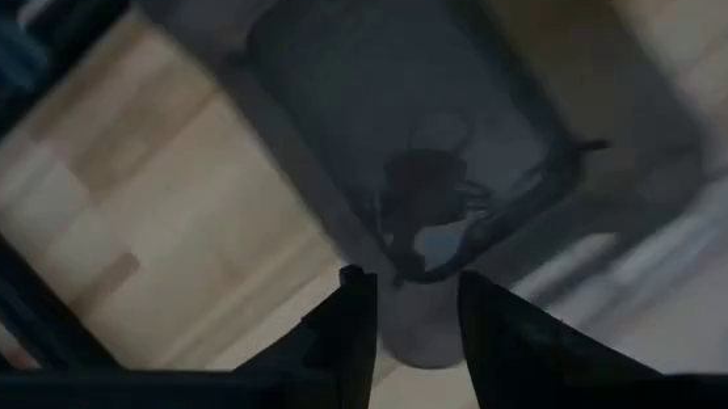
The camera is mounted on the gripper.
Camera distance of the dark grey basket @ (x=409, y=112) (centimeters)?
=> around 22.5cm
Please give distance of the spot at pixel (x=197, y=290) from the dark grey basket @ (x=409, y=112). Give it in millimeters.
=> around 160mm
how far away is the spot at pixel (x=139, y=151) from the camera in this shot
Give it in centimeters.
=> around 25.0cm
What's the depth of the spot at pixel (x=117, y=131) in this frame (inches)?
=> around 9.9in
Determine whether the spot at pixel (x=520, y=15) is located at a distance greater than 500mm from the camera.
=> no
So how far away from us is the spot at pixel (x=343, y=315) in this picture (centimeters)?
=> around 7.8cm
